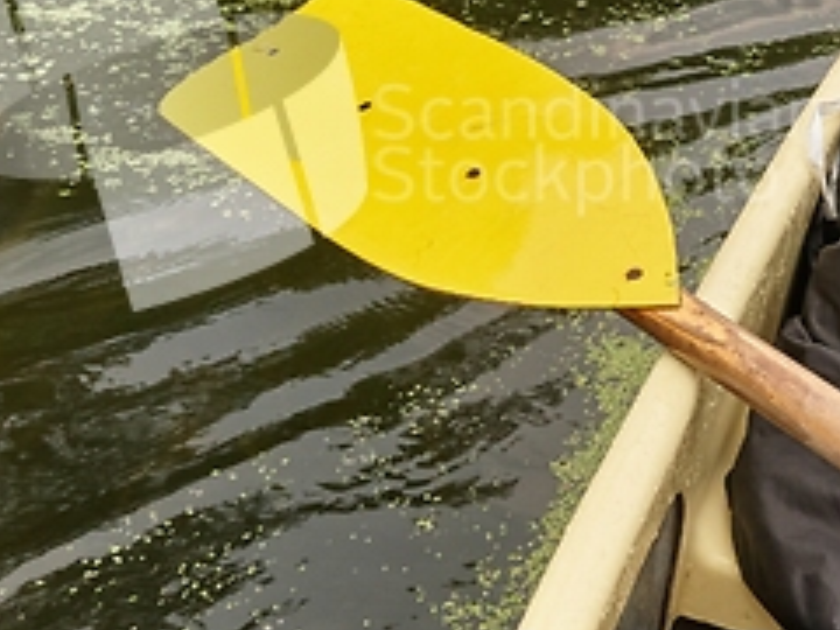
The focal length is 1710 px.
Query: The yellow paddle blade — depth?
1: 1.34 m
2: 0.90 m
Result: 1: 1.34 m
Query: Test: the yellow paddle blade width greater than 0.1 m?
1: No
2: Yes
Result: 2: Yes
